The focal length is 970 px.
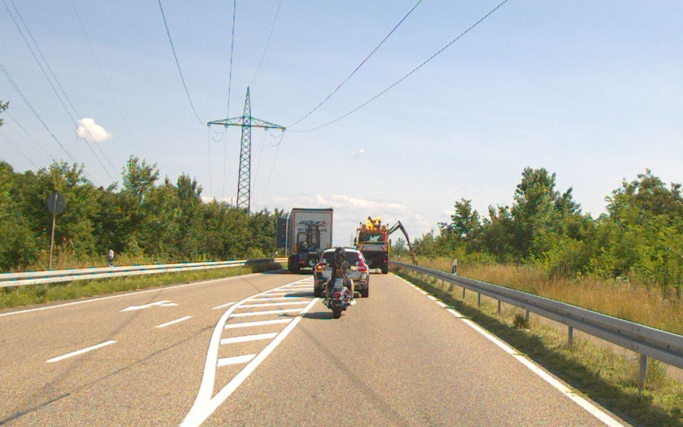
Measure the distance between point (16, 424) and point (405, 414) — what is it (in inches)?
136

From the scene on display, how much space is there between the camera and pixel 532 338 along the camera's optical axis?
16.3 meters

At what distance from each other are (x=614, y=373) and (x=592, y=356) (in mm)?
1880

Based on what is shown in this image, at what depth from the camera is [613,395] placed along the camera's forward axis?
33.8 feet

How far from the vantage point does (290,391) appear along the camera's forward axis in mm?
10745

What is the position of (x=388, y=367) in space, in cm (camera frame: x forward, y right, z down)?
(1293, 64, 196)

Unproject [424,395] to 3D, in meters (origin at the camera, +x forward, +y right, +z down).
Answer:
(10.49, 0.91, 1.89)

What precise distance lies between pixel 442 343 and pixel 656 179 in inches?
1458

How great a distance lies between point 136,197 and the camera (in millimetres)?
54041

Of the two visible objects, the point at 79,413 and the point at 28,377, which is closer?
the point at 79,413

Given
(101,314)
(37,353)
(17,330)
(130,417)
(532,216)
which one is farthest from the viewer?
(532,216)

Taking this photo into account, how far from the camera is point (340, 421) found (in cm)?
877

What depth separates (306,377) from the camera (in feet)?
38.8

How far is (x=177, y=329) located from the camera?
1843 cm

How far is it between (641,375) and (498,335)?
21.9ft

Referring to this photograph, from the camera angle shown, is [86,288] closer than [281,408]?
No

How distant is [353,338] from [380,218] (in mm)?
52346

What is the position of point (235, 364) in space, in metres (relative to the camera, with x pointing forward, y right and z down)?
(13.10, -1.41, 1.93)

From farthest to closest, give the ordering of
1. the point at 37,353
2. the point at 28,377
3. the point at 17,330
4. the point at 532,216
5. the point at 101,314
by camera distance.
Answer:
1. the point at 532,216
2. the point at 101,314
3. the point at 17,330
4. the point at 37,353
5. the point at 28,377

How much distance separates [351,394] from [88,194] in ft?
134

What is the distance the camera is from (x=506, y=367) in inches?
512

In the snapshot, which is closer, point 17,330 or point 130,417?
point 130,417

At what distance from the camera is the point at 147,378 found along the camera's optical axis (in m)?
11.6
